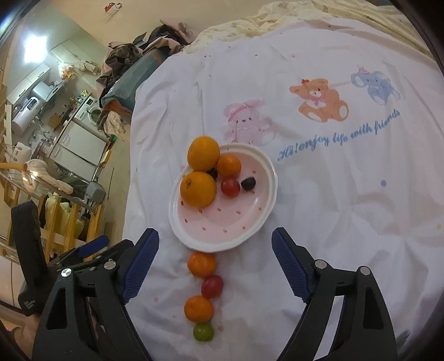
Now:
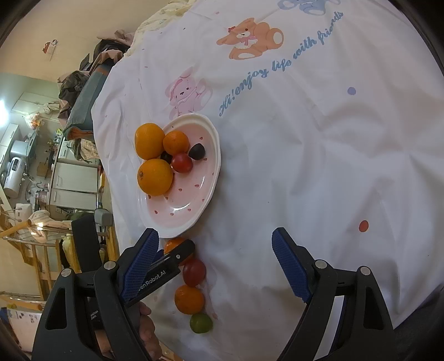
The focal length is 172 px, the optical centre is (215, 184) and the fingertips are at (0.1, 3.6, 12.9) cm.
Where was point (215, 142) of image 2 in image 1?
[271, 183]
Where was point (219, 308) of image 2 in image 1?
[228, 322]
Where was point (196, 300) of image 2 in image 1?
[207, 311]
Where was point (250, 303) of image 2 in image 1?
[264, 321]
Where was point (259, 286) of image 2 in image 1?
[276, 309]
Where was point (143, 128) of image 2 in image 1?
[203, 140]
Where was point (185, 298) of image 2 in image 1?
[198, 308]
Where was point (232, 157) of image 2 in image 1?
[280, 202]
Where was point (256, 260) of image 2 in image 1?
[279, 289]
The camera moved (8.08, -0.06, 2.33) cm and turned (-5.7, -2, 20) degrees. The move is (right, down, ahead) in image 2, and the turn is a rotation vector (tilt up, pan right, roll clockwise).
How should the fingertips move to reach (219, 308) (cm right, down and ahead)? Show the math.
Same point in image 1: (228, 322)
Lens distortion: too large to triangulate
Depth by eye ≈ 17.2 cm
Right of the camera ≈ 0.5 cm
Down from the camera ≈ 15.4 cm
Offset = (right, down, depth) - fingertips = (0.5, 15.4, 17.2) - (0.1, 3.6, 12.9) = (0.4, 11.8, 4.3) cm
Would the fingertips close on that exact spot? no
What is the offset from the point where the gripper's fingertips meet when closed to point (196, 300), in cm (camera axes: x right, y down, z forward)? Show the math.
Same point in image 1: (207, 311)
Lens distortion: too large to triangulate
Depth by eye ≈ 18.7 cm
Right of the camera ≈ -2.4 cm
Down from the camera ≈ 15.1 cm
Offset = (right, down, depth) - fingertips = (-2.4, 15.1, 18.7) - (0.1, 3.6, 12.9) = (-2.5, 11.5, 5.8) cm
Would the fingertips close on that exact spot? no
